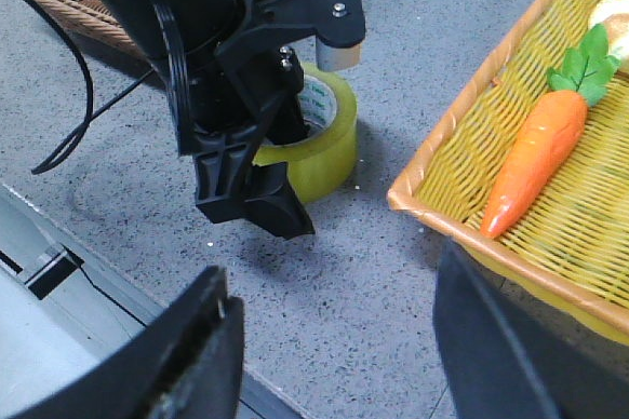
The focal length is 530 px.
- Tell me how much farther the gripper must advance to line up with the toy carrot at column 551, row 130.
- 0.257 m
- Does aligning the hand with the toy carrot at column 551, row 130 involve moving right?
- Yes
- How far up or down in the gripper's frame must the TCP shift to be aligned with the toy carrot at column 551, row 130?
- Down: 0.043 m
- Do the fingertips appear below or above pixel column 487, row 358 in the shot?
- Above
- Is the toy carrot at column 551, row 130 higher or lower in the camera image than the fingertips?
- Higher
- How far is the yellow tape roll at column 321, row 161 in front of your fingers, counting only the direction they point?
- 0.242 m
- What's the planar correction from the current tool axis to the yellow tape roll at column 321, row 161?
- Left: 0.007 m, then down: 0.061 m
